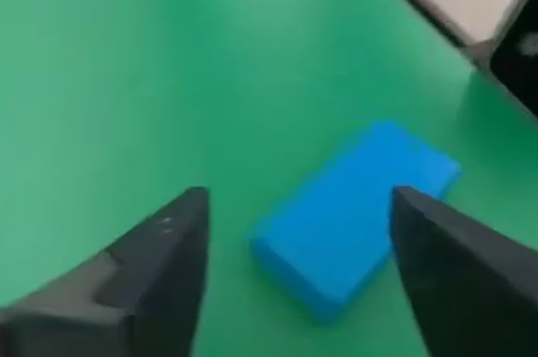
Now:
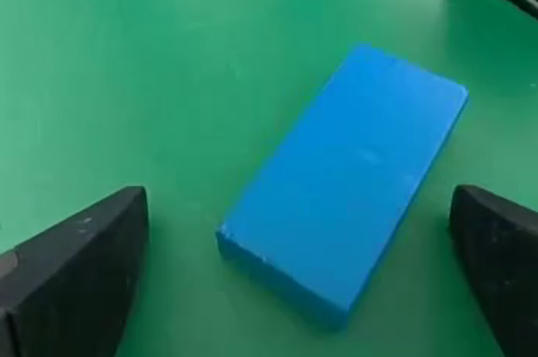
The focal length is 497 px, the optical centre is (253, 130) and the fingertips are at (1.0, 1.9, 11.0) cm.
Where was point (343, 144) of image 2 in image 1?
[355, 190]
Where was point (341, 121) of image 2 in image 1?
[358, 173]
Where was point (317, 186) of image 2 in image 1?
[330, 216]
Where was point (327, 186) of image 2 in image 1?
[338, 217]
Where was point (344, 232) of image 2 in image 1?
[345, 251]
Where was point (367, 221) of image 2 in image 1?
[363, 247]
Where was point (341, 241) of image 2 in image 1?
[341, 257]
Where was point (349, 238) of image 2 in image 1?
[347, 256]
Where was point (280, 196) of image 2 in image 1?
[301, 217]
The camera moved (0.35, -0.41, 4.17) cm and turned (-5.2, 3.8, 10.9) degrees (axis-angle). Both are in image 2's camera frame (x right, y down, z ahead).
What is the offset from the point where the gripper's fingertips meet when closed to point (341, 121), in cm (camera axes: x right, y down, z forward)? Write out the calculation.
Match in image 1: (358, 173)
Lens distortion: small, but the point shifts too little to triangulate reliably
Depth ≈ 10.7 cm
Right of the camera = (x − centre x) × depth / focal length = (341 − 253) × 10.7 / 497 = 1.9 cm
Down from the camera = (y − centre y) × depth / focal length = (121 − 130) × 10.7 / 497 = -0.2 cm
From the fingertips = (right, down, depth) − fingertips = (1.9, -0.2, 10.7) − (1.0, 1.9, 11.0) = (0.9, -2.1, -0.3) cm
Between the fingers? no
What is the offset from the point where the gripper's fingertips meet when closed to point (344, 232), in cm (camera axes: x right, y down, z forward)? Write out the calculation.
Match in image 1: (345, 251)
Lens distortion: small
Without the rotation = (345, 251) rotated by (5.2, -3.8, -10.9) degrees = (327, 187)
Shift in y = 187 − 232 = -45 px
Pixels from centre = 187 − 130 = 57 px
Depth = (focal length × move down − pixels from centre × move ahead) / shift = (497 × (-0.41) − 57 × 4.17) / (-45) = (-203.77 − 237.69) / (-45) = -441.46 / (-45) = 9.8 cm
Right of the camera = (x − centre x) × depth / focal length = (344 − 253) × 9.8 / 497 = 1.8 cm
Down from the camera = (y − centre y) × depth / focal length = (232 − 130) × 9.8 / 497 = 2.0 cm
From the fingertips = (right, down, depth) − fingertips = (1.8, 2.0, 9.8) − (1.0, 1.9, 11.0) = (0.8, 0.1, -1.2) cm
Between the fingers? yes
